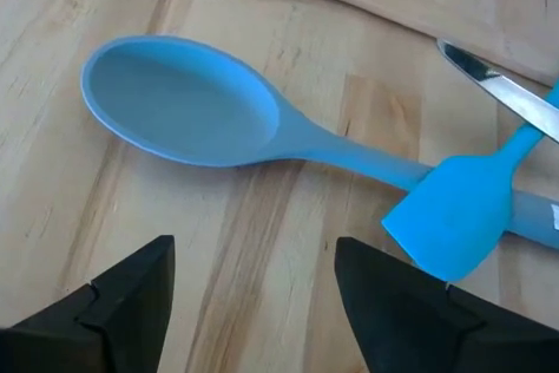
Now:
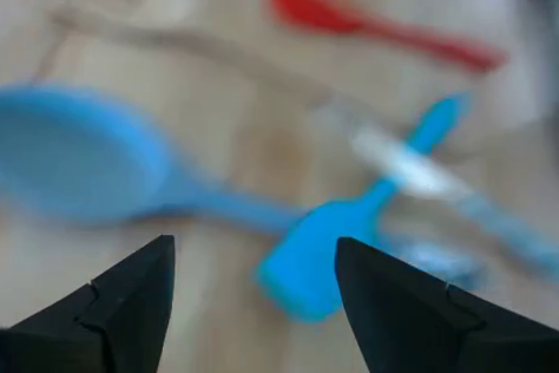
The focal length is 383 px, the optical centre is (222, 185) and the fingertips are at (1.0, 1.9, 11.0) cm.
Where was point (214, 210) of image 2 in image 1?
[327, 163]
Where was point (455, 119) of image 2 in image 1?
out of view
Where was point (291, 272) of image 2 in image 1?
[411, 230]
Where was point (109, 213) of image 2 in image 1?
[223, 163]
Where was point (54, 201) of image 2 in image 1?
[172, 149]
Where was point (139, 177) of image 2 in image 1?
[251, 128]
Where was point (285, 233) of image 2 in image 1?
[405, 189]
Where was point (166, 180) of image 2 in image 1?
[278, 132]
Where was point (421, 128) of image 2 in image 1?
out of view
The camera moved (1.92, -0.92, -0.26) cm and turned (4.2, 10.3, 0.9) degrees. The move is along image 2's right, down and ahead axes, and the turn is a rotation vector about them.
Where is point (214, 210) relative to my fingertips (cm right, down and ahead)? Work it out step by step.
Match in image 1: (327, 163)
Lens distortion: small
With the camera's turn undone = (327, 163) rotated by (-4.2, -10.3, -0.9) degrees = (255, 190)
Parallax in x = 255 − 214 = 41 px
Pixels from centre = 255 − 222 = 33 px
Depth = (focal length × move right − pixels from centre × move ahead) / parallax = (383 × 1.92 − 33 × (-0.26)) / 41 = (735.36 − (-8.58)) / 41 = 743.94 / 41 = 18.1 cm
Right of the camera = (x − centre x) × depth / focal length = (214 − 222) × 18.1 / 383 = -0.4 cm
Down from the camera = (y − centre y) × depth / focal length = (210 − 185) × 18.1 / 383 = 1.2 cm
Offset = (right, down, depth) − fingertips = (-0.4, 1.2, 18.1) − (1.0, 1.9, 11.0) = (-1.4, -0.7, 7.1) cm
Would the fingertips close on that exact spot? no
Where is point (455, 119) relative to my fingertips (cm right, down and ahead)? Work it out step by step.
Match in image 1: out of view, so can't triangulate
Estimated depth ≈ 25.5 cm
Right of the camera ≈ 15.7 cm
Down from the camera ≈ -4.4 cm
Offset = (right, down, depth) − fingertips = (15.7, -4.4, 25.5) − (1.0, 1.9, 11.0) = (14.7, -6.3, 14.5) cm
Would the fingertips close on that exact spot? no
